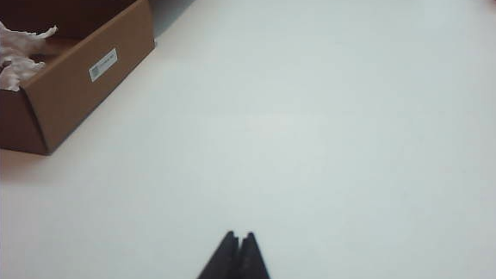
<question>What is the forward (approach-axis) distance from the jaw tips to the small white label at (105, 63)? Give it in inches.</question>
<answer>~10.1in.</answer>
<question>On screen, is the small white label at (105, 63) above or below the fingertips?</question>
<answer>Above.</answer>
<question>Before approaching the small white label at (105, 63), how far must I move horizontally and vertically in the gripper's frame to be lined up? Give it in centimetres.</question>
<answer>15.4cm left; 8.1cm down.</answer>
